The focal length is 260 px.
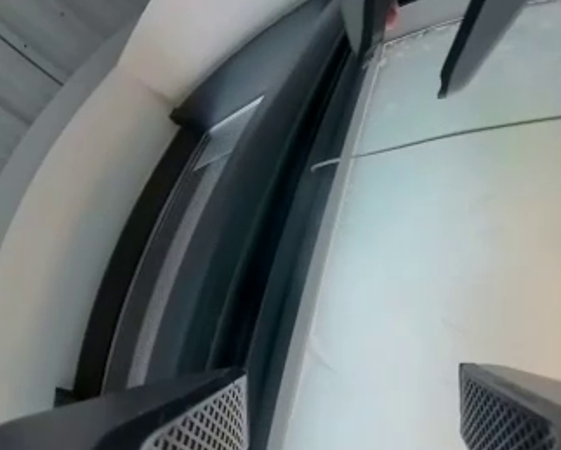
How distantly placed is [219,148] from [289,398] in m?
0.683

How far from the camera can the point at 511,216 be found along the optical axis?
13.9cm

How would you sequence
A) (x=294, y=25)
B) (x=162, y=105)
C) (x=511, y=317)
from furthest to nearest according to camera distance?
(x=162, y=105)
(x=294, y=25)
(x=511, y=317)

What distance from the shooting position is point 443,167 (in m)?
0.200

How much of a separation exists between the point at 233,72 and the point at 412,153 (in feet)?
1.895

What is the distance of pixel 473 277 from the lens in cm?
14.2

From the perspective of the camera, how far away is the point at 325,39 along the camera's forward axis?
0.252 m

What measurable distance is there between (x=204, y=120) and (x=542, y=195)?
0.916 m

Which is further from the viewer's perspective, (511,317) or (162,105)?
(162,105)

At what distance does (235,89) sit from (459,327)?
0.749 m

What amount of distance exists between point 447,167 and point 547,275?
0.414 ft

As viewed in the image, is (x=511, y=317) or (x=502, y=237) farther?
(x=502, y=237)

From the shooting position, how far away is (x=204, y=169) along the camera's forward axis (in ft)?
2.536

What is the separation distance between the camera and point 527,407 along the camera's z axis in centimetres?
3.6

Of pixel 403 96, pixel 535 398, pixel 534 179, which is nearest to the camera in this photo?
pixel 535 398

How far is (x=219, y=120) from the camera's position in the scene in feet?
2.752

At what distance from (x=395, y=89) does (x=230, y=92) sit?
0.532 meters

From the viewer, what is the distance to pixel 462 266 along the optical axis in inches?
5.95

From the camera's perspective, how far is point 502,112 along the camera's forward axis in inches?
7.00

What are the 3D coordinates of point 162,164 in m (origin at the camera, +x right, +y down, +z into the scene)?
(-0.381, -0.194, 0.851)

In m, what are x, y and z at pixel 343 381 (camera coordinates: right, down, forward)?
(0.043, 0.120, 0.177)

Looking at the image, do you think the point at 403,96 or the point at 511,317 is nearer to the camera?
the point at 511,317

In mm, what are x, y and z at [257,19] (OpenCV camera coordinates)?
(-74, -449, 523)
